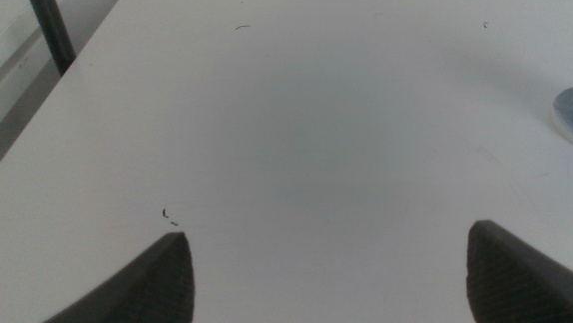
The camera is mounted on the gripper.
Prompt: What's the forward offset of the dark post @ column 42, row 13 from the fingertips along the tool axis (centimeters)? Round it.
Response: Approx. 30 cm.

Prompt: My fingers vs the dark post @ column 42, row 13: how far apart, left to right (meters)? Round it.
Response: It comes to 0.24 m to the left.

